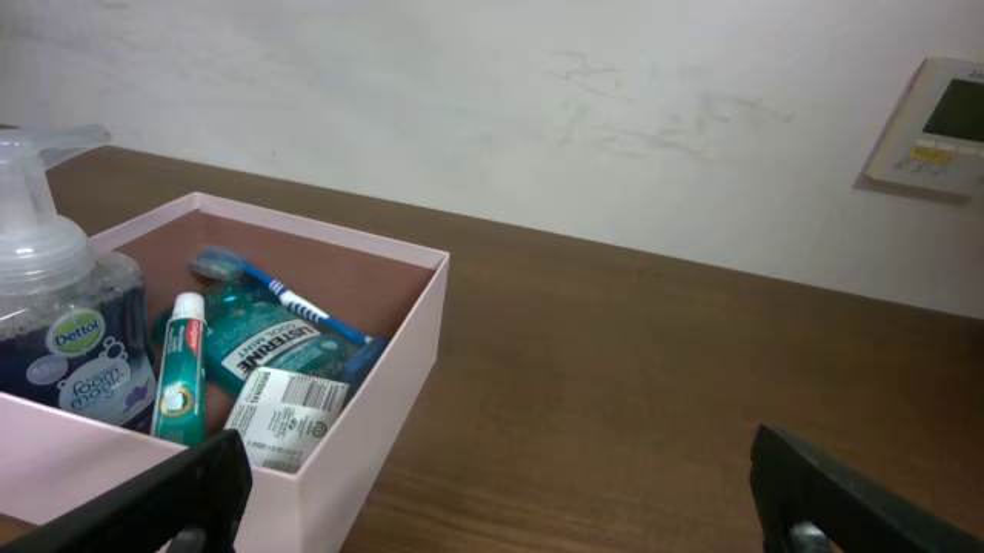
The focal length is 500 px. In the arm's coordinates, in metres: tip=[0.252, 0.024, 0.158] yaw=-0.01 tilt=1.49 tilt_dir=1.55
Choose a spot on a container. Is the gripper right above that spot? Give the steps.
Container: pixel (385, 413)
Going straight down, the gripper lands: below the picture
Error right in the picture ~ -0.037 m
Error up in the picture ~ 0.133 m
Picture right, in the arm's axes = (cos(yaw), sin(yaw)) = (cos(-0.01), sin(-0.01)) = (1.000, -0.010)
Picture up, in the arm's axes = (-sin(yaw), cos(yaw)) = (0.010, 1.000)
Move = error right * picture right + error up * picture up = -0.037 * (1.000, -0.010) + 0.133 * (0.010, 1.000) = (-0.036, 0.133) m
Target = tip + move = (0.252, 0.024) + (-0.036, 0.133) = (0.216, 0.157) m
Distance to move = sqrt((-0.036)**2 + 0.133**2) = 0.138 m
Lined up (within 0.02 m)? 0.138 >= 0.02, so no
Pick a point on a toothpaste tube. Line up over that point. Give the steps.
Toothpaste tube: pixel (179, 370)
Going straight down, the gripper lands: below the picture
Error right in the picture ~ -0.158 m
Error up in the picture ~ 0.151 m
Picture right, in the arm's axes = (cos(yaw), sin(yaw)) = (cos(-0.01), sin(-0.01)) = (1.000, -0.010)
Picture up, in the arm's axes = (-sin(yaw), cos(yaw)) = (0.010, 1.000)
Move = error right * picture right + error up * picture up = -0.158 * (1.000, -0.010) + 0.151 * (0.010, 1.000) = (-0.156, 0.153) m
Target = tip + move = (0.252, 0.024) + (-0.156, 0.153) = (0.096, 0.177) m
Distance to move = sqrt((-0.156)**2 + 0.153**2) = 0.219 m
Lined up to begin with (within 0.02 m)? 0.219 >= 0.02, so no
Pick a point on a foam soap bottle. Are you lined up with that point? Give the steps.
Foam soap bottle: pixel (62, 341)
Going straight down, the gripper lands: below the picture
Error right in the picture ~ -0.183 m
Error up in the picture ~ 0.114 m
Picture right, in the arm's axes = (cos(yaw), sin(yaw)) = (cos(-0.01), sin(-0.01)) = (1.000, -0.010)
Picture up, in the arm's axes = (-sin(yaw), cos(yaw)) = (0.010, 1.000)
Move = error right * picture right + error up * picture up = -0.183 * (1.000, -0.010) + 0.114 * (0.010, 1.000) = (-0.182, 0.116) m
Target = tip + move = (0.252, 0.024) + (-0.182, 0.116) = (0.070, 0.140) m
Distance to move = sqrt((-0.182)**2 + 0.116**2) = 0.216 m
Lined up (within 0.02 m)? 0.216 >= 0.02, so no
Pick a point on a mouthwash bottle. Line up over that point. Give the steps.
Mouthwash bottle: pixel (271, 346)
Going straight down, the gripper lands: below the picture
Error right in the picture ~ -0.118 m
Error up in the picture ~ 0.184 m
Picture right, in the arm's axes = (cos(yaw), sin(yaw)) = (cos(-0.01), sin(-0.01)) = (1.000, -0.010)
Picture up, in the arm's axes = (-sin(yaw), cos(yaw)) = (0.010, 1.000)
Move = error right * picture right + error up * picture up = -0.118 * (1.000, -0.010) + 0.184 * (0.010, 1.000) = (-0.116, 0.185) m
Target = tip + move = (0.252, 0.024) + (-0.116, 0.185) = (0.136, 0.209) m
Distance to move = sqrt((-0.116)**2 + 0.185**2) = 0.218 m
Lined up to begin with (within 0.02 m)? 0.218 >= 0.02, so no
